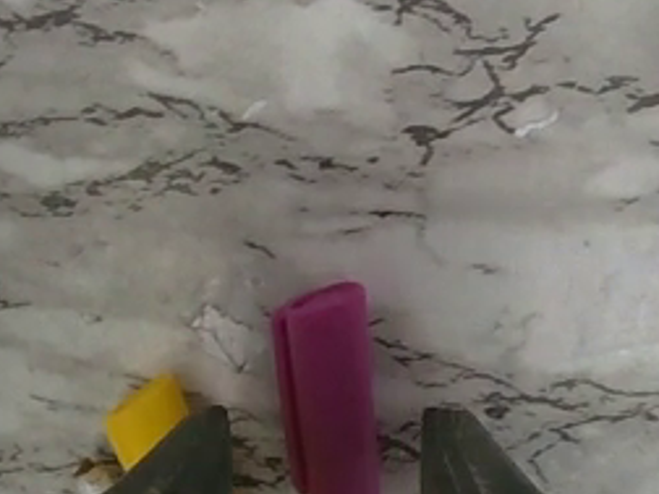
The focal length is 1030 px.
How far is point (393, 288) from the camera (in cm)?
15.4
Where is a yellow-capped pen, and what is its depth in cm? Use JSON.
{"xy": [155, 406], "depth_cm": 15.5}
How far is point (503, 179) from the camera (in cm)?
14.7
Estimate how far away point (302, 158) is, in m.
0.15
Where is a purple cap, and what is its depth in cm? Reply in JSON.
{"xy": [325, 354], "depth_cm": 15.0}
